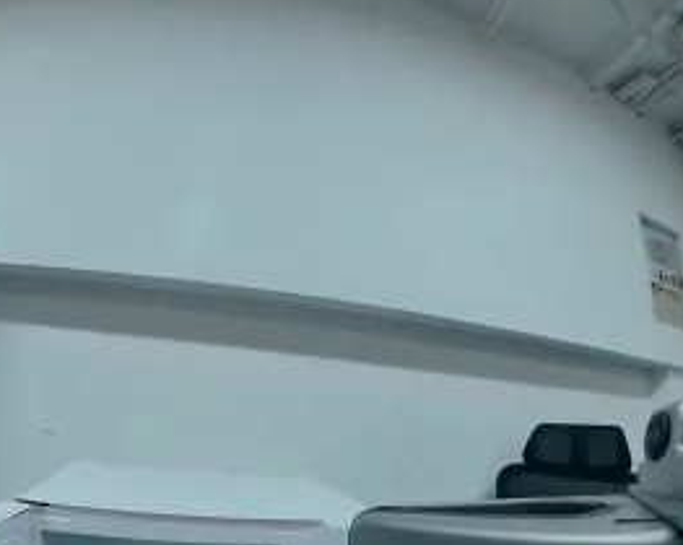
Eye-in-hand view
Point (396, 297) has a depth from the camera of 1.203 m.
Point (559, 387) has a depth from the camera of 1.395 m.
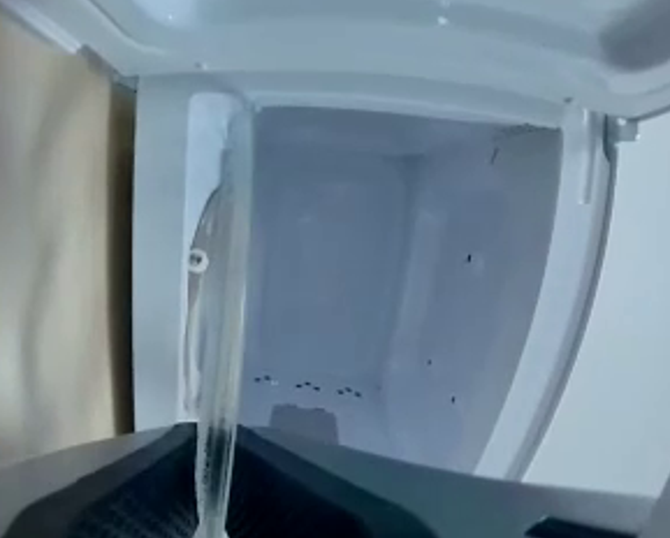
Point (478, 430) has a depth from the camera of 0.207 m.
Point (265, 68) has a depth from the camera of 0.127 m.
